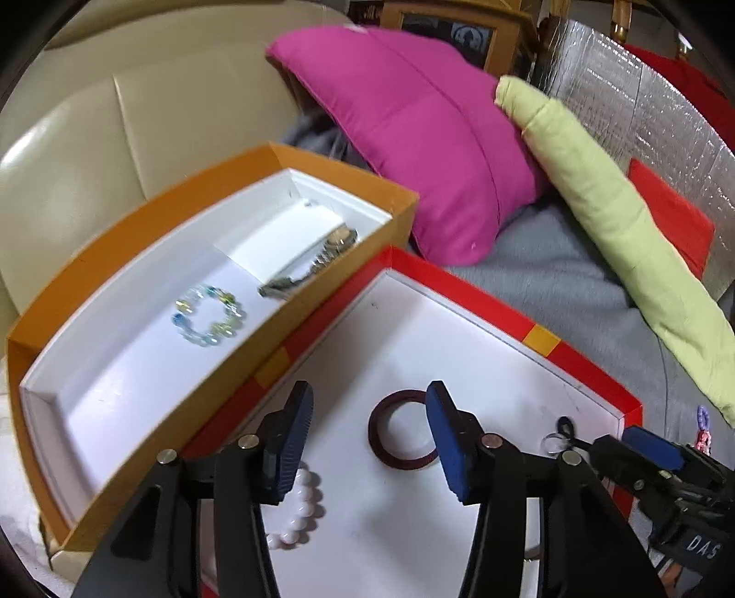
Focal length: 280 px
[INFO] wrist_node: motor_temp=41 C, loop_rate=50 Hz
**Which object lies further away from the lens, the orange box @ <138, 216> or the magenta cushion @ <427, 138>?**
The magenta cushion, it's more distant.

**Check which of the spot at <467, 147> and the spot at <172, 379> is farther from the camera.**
The more distant is the spot at <467, 147>.

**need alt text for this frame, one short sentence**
A gripper reaches over two shallow boxes holding bracelets and other small items, with cushions behind.

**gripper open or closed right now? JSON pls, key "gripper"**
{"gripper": "open"}

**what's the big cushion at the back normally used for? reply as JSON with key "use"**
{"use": "resting or leaning on for comfort"}

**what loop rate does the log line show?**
50 Hz

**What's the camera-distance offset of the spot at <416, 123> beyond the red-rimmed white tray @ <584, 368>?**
Roughly 6.2 cm.

